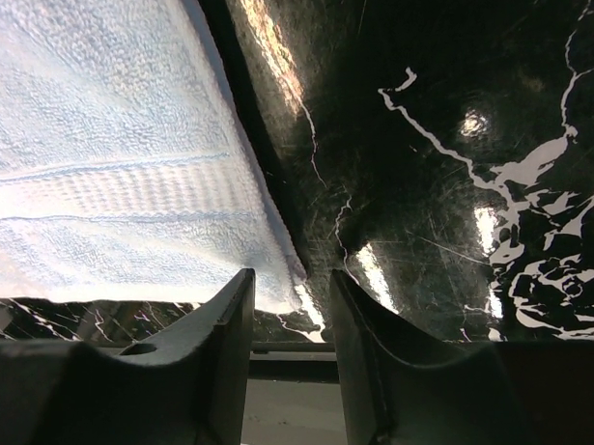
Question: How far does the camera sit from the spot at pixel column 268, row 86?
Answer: 11.1 centimetres

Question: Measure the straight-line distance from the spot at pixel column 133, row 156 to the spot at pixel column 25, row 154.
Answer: 5.2 centimetres

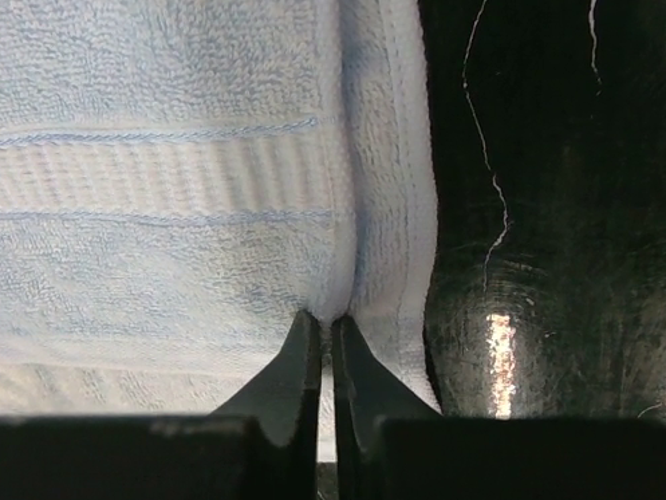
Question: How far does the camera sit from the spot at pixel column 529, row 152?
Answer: 11.1 centimetres

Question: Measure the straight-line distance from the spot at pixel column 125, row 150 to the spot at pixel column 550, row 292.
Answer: 11.2 centimetres

